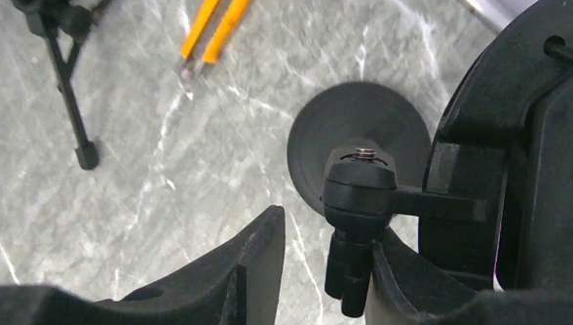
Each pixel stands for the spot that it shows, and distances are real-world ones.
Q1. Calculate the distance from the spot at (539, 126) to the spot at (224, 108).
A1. 10.4 in

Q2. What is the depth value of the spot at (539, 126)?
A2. 4.4 in

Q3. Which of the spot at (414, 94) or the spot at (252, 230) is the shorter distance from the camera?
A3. the spot at (252, 230)

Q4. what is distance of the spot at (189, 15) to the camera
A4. 13.7 in

